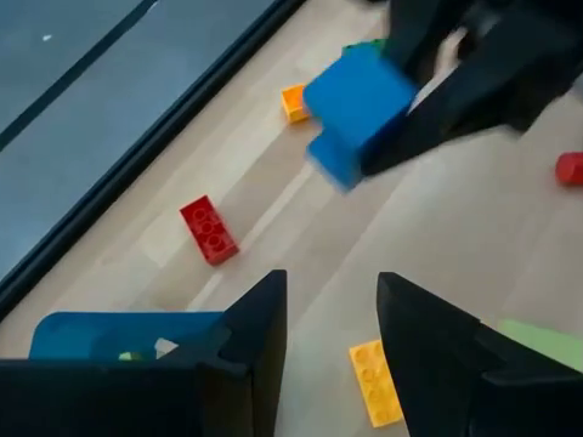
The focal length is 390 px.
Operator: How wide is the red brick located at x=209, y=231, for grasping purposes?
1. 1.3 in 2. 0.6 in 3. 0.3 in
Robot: 1
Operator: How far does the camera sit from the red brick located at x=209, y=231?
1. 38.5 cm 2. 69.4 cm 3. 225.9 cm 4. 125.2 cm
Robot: 1
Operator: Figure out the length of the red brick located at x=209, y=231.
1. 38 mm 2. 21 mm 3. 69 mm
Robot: 3
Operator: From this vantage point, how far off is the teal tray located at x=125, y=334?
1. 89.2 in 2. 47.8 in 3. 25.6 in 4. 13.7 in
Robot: 4
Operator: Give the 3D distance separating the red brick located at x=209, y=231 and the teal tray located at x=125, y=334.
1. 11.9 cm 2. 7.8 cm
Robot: 1
